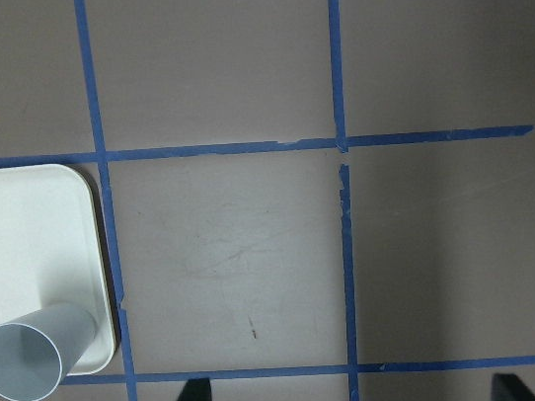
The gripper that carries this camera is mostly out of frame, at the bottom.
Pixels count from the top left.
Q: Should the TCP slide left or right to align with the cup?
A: Left.
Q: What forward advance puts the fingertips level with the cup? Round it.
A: 0.26 meters.
